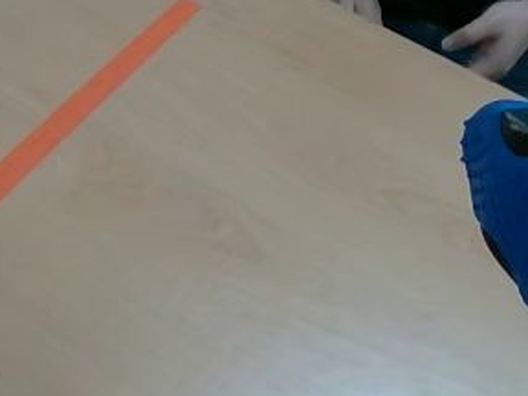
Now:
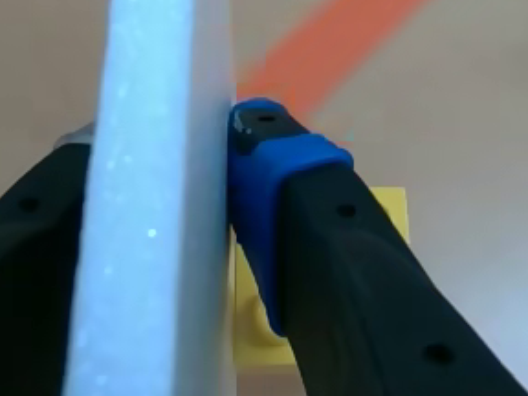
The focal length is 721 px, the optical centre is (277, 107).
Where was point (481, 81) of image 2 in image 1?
[68, 194]
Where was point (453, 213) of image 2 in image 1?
[53, 250]
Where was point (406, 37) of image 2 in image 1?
[32, 178]
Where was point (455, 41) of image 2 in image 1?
[56, 178]
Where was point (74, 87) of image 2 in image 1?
out of view
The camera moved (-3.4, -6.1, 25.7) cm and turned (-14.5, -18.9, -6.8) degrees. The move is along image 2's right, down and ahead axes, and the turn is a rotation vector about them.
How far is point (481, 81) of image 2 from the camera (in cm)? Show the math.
In image 1: (68, 194)
Lens distortion: small
Without the rotation = (68, 194) rotated by (14.5, 18.9, 6.8) degrees = (314, -1)
Parallax in x = 314 − 481 = -167 px
Pixels from centre = 314 − 277 = 37 px
Depth = (focal length × move right − pixels from centre × move ahead) / parallax = (721 × (-3.4) − 37 × 25.7) / (-167) = (-2451.4 − 950.9) / (-167) = -3402.3 / (-167) = 20.4 cm
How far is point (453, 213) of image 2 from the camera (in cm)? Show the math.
In image 1: (53, 250)
Lens distortion: small
Without the rotation = (53, 250) rotated by (14.5, 18.9, 6.8) degrees = (296, 50)
Parallax in y = 50 − 213 = -163 px
Pixels from centre = 50 − 107 = -57 px
Depth = (focal length × move down − pixels from centre × move ahead) / parallax = (721 × (-6.1) − (-57) × 25.7) / (-163) = (-4398.1 − (-1464.9)) / (-163) = -2933.2 / (-163) = 18.0 cm
